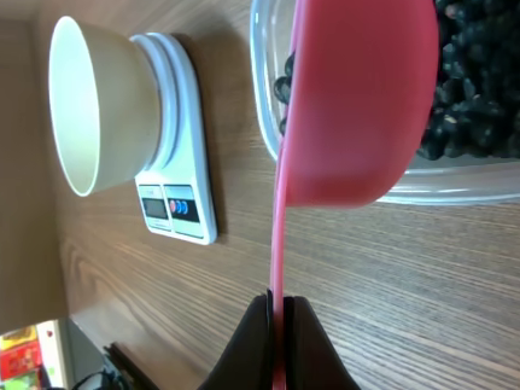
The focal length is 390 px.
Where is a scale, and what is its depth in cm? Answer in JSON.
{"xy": [171, 182], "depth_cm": 40.9}
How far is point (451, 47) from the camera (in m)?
0.146
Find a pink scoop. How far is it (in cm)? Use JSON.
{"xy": [364, 40], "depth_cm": 9.0}
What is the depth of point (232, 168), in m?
0.362
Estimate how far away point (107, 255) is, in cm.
70.2
